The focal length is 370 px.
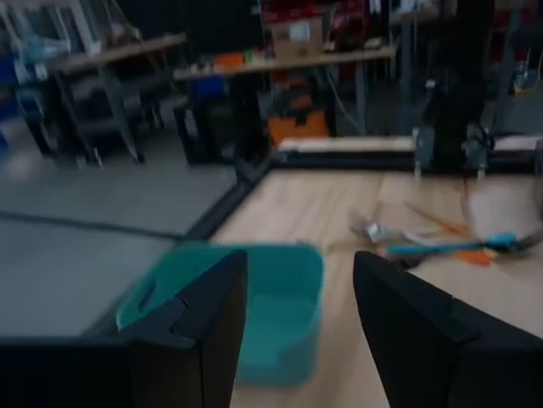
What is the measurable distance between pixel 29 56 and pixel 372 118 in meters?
3.319

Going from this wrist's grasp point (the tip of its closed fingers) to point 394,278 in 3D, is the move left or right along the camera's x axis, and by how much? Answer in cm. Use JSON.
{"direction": "right", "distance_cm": 1.8}

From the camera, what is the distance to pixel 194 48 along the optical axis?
447.7 cm

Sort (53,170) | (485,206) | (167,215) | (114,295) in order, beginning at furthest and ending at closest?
(53,170) → (167,215) → (114,295) → (485,206)

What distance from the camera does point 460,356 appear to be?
0.057 meters

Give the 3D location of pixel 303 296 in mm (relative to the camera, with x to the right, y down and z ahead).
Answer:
(39, 113, 446)

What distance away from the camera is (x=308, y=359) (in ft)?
1.131

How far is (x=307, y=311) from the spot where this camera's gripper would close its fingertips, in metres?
0.344

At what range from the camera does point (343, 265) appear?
50.1 centimetres

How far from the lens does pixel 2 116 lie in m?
4.702

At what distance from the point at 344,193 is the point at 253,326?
34.0 centimetres

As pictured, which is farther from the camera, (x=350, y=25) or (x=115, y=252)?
(x=350, y=25)

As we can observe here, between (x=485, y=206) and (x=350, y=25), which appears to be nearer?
(x=485, y=206)

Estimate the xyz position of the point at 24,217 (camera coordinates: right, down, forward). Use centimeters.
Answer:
(-205.2, 10.9, 302.8)

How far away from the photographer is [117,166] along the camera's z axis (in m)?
3.792

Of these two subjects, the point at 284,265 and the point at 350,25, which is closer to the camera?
the point at 284,265

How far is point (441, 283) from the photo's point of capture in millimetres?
441

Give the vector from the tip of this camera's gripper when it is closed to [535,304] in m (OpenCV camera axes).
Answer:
(0.277, 0.089, 0.283)

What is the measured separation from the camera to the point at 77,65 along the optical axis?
3443mm

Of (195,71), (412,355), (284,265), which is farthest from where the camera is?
(195,71)

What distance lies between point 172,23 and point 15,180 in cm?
252.6

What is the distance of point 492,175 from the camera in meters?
0.649

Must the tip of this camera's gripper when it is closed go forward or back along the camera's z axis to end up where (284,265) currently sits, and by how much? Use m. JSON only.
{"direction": "forward", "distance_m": 0.328}

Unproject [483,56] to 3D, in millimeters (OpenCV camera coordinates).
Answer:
(330, -229, 564)

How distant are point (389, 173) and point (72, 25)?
5185 mm

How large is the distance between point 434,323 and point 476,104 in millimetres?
645

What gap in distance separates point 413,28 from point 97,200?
280.8 centimetres
